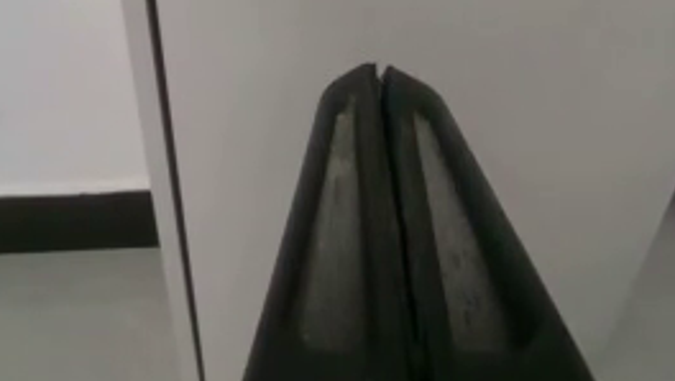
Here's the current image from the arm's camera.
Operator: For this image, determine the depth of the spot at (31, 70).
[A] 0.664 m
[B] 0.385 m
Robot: [A] 0.664 m
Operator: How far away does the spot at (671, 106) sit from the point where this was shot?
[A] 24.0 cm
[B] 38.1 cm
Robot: [B] 38.1 cm
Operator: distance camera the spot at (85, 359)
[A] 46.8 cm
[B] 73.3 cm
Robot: [B] 73.3 cm
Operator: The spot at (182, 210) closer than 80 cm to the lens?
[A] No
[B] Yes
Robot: [B] Yes
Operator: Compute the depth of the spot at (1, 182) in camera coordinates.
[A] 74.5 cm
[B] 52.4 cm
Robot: [A] 74.5 cm
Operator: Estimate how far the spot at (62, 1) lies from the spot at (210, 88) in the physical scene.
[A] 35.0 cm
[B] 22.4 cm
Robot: [A] 35.0 cm
